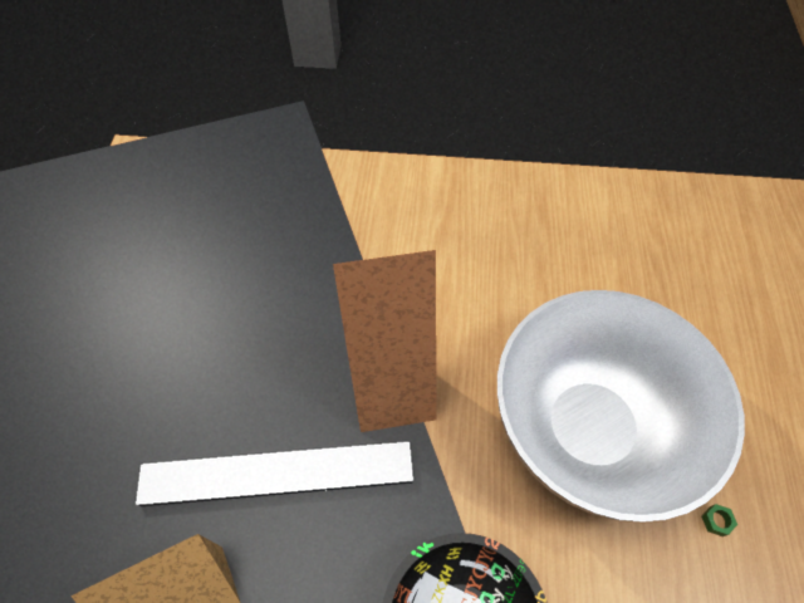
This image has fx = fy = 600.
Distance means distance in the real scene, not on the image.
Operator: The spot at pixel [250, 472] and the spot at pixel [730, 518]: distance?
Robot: 0.299 metres
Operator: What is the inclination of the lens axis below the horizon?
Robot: 60°
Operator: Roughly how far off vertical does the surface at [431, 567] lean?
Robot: 39°
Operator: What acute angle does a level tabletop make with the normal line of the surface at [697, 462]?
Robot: 29°
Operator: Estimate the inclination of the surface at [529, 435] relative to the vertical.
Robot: 46°
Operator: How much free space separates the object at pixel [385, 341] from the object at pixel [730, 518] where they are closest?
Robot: 0.176 metres
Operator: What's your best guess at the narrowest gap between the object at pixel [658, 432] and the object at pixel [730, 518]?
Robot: 0.028 metres
